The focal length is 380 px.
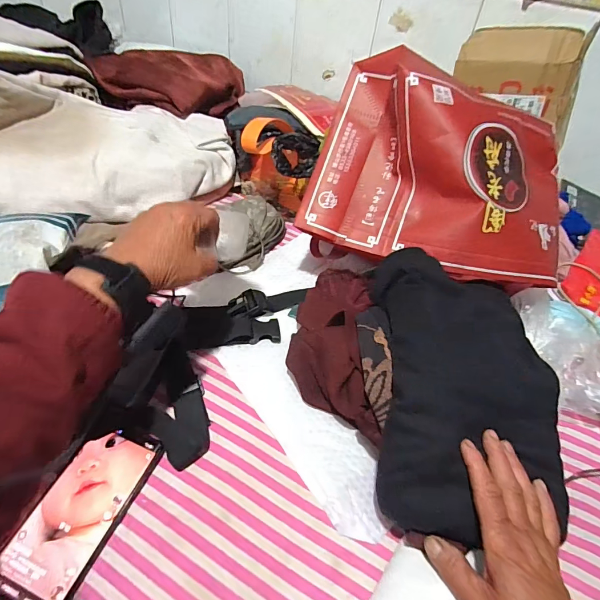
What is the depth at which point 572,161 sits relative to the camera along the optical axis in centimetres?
76.8

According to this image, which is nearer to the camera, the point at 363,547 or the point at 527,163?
the point at 363,547

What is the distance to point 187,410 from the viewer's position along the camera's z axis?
0.430m

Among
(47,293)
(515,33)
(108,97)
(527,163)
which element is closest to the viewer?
(47,293)

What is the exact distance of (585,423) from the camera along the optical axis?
1.457 feet

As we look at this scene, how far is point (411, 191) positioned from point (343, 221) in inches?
3.74

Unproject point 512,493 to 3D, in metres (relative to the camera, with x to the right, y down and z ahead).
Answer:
(0.176, 0.159, 0.312)

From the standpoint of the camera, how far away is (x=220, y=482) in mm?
387

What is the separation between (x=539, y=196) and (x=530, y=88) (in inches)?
11.52

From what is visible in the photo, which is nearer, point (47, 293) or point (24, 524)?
point (47, 293)

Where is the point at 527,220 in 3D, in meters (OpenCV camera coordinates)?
(0.280, -0.099, 0.456)

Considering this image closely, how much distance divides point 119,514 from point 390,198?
462 millimetres

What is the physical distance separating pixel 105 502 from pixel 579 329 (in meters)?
0.597

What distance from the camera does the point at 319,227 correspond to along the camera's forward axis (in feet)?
1.665

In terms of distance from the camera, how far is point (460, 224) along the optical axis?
17.60 inches

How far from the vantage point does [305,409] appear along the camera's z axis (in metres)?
0.443

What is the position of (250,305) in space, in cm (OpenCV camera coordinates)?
(-6.7, 0.7, 52.0)

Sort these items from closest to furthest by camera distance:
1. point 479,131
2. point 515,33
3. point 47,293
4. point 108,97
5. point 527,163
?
point 47,293 < point 479,131 < point 527,163 < point 515,33 < point 108,97

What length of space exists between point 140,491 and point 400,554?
0.828 ft

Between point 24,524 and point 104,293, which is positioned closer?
point 104,293

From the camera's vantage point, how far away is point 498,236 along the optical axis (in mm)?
436

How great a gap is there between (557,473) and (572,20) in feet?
2.390

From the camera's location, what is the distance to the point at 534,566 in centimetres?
27.7
